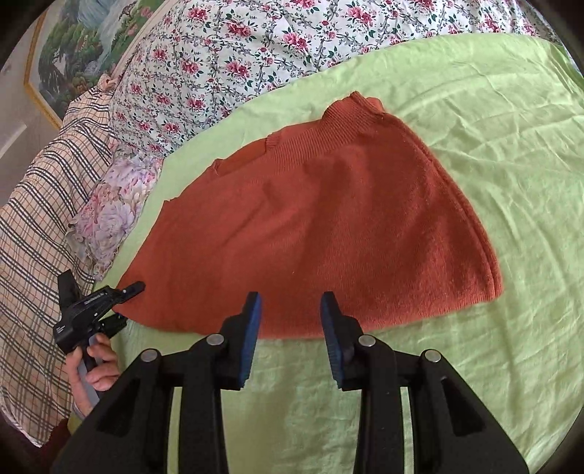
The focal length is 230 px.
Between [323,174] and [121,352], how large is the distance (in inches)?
16.43

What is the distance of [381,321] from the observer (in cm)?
11.6

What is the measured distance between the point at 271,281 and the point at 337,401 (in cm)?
11.3

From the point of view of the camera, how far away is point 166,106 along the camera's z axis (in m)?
0.47

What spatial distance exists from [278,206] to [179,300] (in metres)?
0.16

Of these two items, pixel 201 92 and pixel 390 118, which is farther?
pixel 201 92

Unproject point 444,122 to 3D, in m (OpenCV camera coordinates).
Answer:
(0.168, -0.128, 0.176)

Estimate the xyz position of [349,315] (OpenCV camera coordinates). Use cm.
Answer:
(3.8, 4.7, 13.1)

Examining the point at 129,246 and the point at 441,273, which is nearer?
the point at 441,273

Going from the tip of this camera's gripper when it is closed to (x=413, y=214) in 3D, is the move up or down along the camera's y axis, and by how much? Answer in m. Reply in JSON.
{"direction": "up", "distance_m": 0.053}

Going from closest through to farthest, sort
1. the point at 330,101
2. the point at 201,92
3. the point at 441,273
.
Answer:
the point at 441,273, the point at 330,101, the point at 201,92

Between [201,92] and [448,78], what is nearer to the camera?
[448,78]

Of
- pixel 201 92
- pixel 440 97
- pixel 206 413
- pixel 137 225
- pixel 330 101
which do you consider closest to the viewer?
pixel 206 413

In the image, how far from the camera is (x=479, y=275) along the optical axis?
0.294 ft

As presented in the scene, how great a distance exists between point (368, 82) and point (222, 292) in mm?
369

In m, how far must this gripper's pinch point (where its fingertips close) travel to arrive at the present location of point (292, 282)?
0.05

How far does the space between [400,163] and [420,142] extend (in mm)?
31

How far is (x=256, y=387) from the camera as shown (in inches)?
5.96

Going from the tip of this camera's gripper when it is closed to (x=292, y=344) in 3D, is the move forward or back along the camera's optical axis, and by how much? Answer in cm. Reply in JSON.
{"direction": "forward", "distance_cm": 2.6}

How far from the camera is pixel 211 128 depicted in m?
0.50

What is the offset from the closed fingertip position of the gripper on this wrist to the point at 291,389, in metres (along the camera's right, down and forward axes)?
(0.001, 0.067, 0.002)

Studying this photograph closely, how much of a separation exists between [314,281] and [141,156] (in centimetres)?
80.4

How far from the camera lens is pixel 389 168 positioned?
0.17 m

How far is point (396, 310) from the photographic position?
0.11 meters

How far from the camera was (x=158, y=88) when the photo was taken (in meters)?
0.42

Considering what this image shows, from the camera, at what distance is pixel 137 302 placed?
0.27 metres

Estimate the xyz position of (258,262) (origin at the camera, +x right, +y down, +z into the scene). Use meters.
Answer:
(-0.029, 0.021, 0.209)
